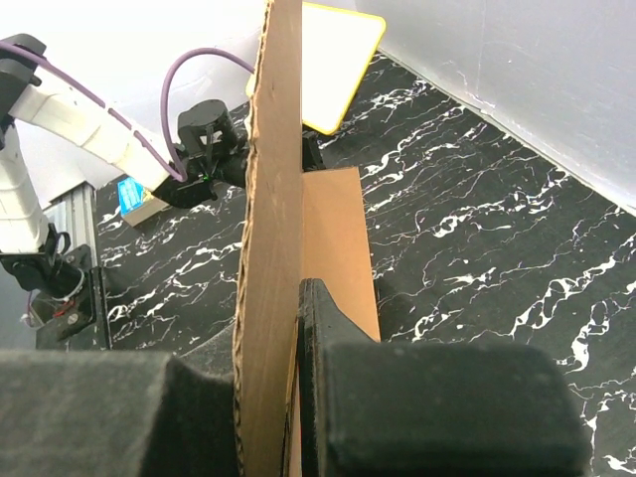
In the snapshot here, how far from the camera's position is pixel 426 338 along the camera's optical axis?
0.464m

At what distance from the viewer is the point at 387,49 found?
0.836 meters

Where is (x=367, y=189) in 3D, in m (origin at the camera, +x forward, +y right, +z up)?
(0.630, 0.078, 0.085)

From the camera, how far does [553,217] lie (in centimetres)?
50.4

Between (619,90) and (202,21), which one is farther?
(202,21)

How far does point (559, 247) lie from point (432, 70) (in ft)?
1.408

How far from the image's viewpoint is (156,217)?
2.461ft

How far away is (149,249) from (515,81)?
66.0cm

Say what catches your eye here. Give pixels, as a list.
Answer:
- cardboard (273, 249)

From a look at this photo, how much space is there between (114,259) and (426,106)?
2.080 feet

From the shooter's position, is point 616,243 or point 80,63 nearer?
point 616,243

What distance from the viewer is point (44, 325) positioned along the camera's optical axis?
2.205 feet

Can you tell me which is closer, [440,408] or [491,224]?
[440,408]

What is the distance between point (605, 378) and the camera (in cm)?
38.7

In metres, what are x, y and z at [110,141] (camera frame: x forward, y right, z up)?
(0.482, -0.258, 0.125)

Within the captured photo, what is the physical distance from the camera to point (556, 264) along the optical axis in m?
0.468

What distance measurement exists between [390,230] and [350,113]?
0.297 metres

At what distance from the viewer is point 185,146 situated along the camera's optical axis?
0.519m
